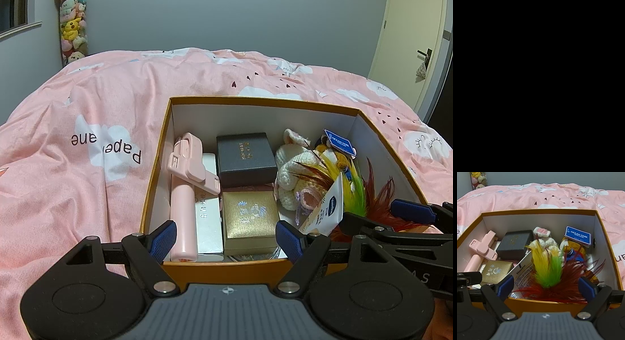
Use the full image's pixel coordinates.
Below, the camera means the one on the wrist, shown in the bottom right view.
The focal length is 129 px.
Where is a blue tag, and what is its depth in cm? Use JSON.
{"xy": [578, 236], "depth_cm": 28.1}
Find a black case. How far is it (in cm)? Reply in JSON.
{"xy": [515, 244], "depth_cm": 29.8}
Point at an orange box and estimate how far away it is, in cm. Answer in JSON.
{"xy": [609, 242], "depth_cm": 18.2}
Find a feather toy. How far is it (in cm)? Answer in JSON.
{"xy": [550, 271], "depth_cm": 15.2}
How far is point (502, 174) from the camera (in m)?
1.780
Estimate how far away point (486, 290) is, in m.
0.079
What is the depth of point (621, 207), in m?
0.581
